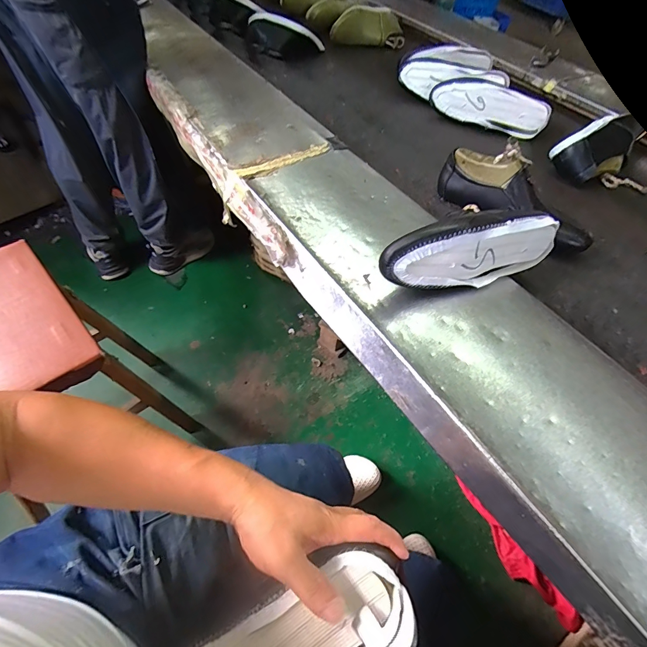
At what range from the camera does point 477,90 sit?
0.861m

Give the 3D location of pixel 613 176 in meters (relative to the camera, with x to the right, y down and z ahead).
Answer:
(0.598, -0.302, 0.770)

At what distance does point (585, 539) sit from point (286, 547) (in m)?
0.265

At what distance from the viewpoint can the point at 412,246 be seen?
0.431m

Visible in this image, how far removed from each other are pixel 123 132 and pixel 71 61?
162 mm

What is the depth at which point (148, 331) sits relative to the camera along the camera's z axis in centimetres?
126.0

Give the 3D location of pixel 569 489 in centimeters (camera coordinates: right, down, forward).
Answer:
(23.7, 15.9, 35.9)

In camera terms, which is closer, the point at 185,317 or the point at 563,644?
the point at 563,644

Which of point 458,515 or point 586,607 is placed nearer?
point 586,607

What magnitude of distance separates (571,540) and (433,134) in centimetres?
82.6

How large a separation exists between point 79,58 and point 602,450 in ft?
3.736

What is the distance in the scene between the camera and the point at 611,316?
55.3 centimetres

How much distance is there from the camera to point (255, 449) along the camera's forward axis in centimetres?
54.8

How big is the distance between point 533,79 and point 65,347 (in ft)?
4.385

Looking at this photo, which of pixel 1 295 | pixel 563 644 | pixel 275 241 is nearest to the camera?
pixel 275 241

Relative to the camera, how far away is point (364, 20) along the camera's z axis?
1165 mm

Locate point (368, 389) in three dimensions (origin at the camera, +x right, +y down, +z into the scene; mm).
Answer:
(145, 212, 1190)

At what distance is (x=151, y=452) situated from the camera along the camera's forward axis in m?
0.321

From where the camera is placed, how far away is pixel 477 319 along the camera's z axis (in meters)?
0.474

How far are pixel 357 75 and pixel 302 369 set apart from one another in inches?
34.59

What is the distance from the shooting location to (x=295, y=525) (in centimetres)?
30.2

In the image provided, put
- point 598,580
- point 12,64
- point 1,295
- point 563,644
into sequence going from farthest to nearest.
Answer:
point 12,64 → point 563,644 → point 1,295 → point 598,580

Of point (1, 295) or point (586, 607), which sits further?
point (1, 295)
